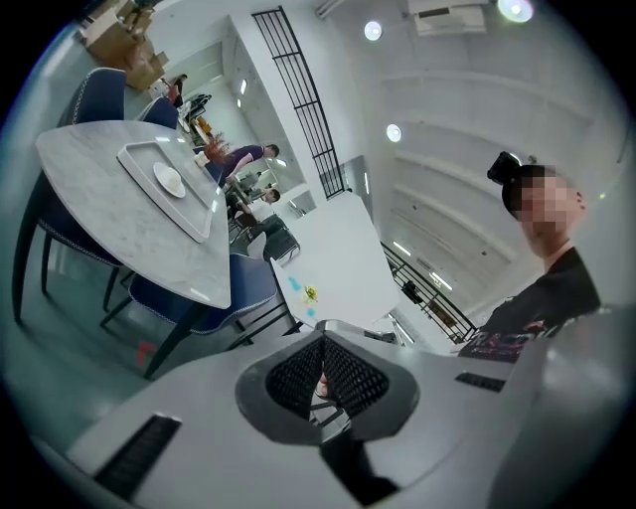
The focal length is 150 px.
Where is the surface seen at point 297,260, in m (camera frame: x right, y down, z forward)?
(-0.571, 0.132, 3.604)

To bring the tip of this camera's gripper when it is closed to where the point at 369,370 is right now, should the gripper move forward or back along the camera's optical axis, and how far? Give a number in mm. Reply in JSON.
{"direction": "back", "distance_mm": 49}

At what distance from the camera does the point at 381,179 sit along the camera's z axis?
5.147 metres

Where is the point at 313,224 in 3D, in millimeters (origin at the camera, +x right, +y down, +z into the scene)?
(-212, -868, 4089)

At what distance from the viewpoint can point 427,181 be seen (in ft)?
12.703

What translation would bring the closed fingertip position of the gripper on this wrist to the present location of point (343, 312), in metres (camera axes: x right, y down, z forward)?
(0.410, 1.030, 2.613)

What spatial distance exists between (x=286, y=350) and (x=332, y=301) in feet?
9.655

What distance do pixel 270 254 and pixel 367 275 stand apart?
7.176ft

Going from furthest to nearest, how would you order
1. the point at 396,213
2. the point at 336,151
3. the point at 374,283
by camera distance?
the point at 396,213
the point at 336,151
the point at 374,283

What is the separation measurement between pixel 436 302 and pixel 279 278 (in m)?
4.698

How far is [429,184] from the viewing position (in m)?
3.870

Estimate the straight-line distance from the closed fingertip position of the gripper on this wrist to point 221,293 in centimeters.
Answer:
41.7

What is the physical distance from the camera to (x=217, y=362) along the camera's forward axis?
2.27 inches

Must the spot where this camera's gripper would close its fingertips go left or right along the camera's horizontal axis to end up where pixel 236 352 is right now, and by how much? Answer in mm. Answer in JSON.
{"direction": "left", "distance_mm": 56}

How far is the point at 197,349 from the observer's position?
2.579ft

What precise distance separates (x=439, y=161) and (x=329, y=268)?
4308mm

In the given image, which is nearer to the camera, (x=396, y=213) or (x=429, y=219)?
(x=429, y=219)

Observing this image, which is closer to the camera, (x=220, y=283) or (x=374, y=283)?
(x=220, y=283)

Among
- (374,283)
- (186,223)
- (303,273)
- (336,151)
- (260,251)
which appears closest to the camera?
(186,223)

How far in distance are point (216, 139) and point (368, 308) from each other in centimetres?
307.5

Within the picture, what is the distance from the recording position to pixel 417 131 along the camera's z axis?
309.1cm

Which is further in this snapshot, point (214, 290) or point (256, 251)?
point (256, 251)

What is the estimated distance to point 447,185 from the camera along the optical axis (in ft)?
11.059

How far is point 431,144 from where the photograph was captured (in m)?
3.032

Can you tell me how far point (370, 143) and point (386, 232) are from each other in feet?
13.294

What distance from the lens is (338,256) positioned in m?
3.413

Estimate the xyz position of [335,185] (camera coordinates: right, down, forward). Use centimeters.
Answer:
(48.8, -242.0, 488.3)
